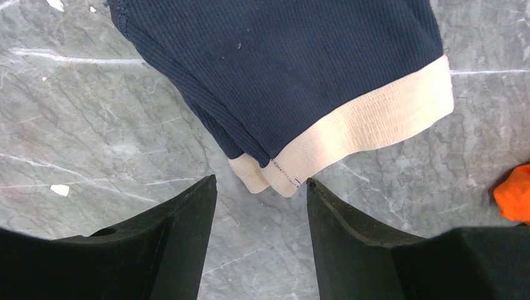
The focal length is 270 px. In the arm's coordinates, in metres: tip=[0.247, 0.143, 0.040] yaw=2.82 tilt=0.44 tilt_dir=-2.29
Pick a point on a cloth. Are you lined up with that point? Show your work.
Cloth: pixel (512, 192)
Going straight down, the gripper lands at: (255, 166)
Error right in the image: about 0.209 m
Error up in the image: about -0.046 m
Image right, in the arm's axes = (cos(yaw), sin(yaw)) = (cos(2.82), sin(2.82)) = (-0.949, 0.316)
Image up, in the arm's axes = (-sin(yaw), cos(yaw)) = (-0.316, -0.949)
Move = error right * image right + error up * image up = 0.209 * (-0.949, 0.316) + (-0.046) * (-0.316, -0.949) = (-0.184, 0.110) m
Target = tip + move = (0.247, 0.143) + (-0.184, 0.110) = (0.063, 0.253) m
Distance to move = sqrt((-0.184)^2 + 0.110^2) = 0.214 m
Lined up (within 0.02 m)? 0.214 >= 0.02, so no
